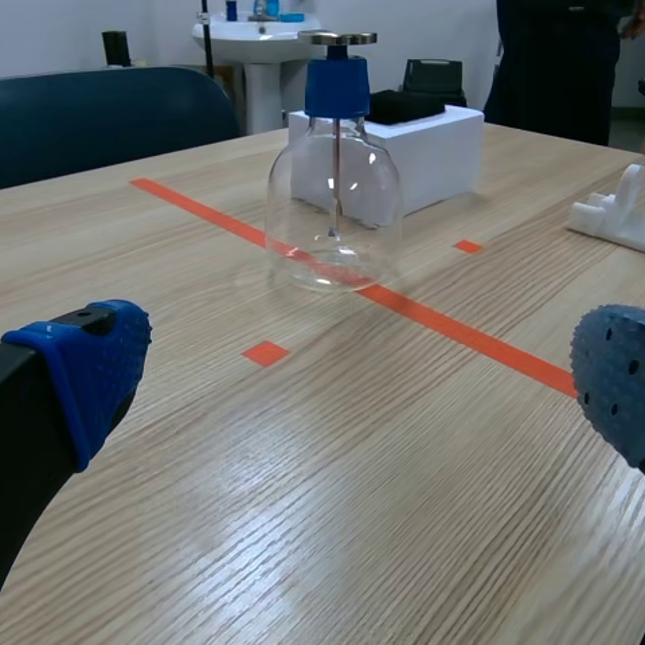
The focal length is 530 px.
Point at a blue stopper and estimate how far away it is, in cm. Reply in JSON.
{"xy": [339, 88], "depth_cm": 30.6}
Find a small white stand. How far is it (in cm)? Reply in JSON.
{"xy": [610, 218], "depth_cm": 43.9}
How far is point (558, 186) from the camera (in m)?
0.565
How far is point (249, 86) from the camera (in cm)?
244.5
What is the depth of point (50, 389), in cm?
8.6
